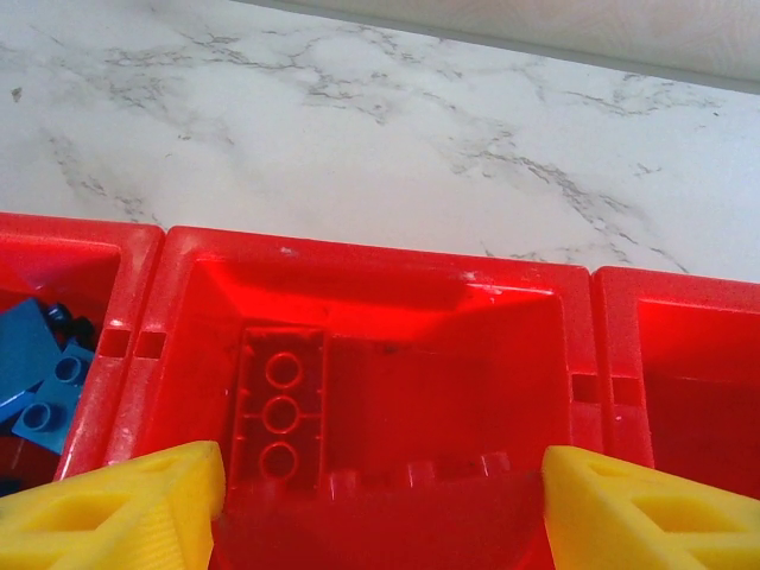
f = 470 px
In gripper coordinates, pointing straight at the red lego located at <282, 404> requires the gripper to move down.
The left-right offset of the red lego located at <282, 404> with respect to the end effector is 3.7 centimetres to the left.
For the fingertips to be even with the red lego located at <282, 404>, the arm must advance 6.6 centimetres.
